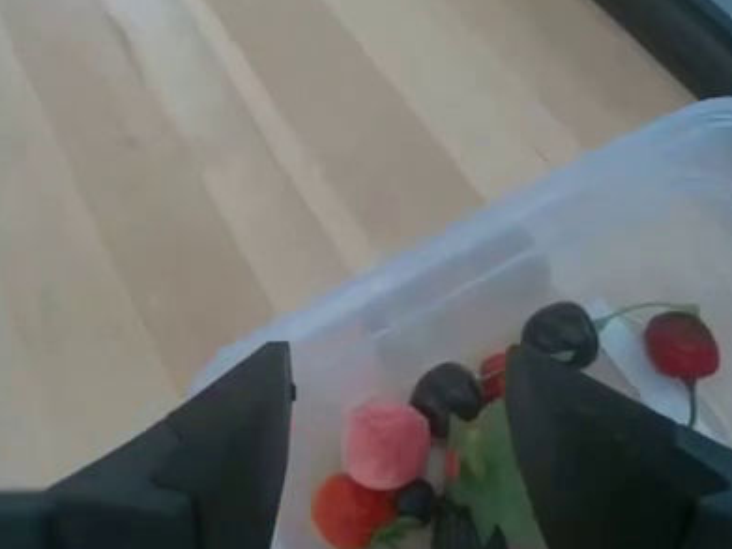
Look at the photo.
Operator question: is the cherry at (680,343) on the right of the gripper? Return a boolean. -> true
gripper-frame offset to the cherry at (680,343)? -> right 0.100 m, then down 0.030 m, then forward 0.081 m
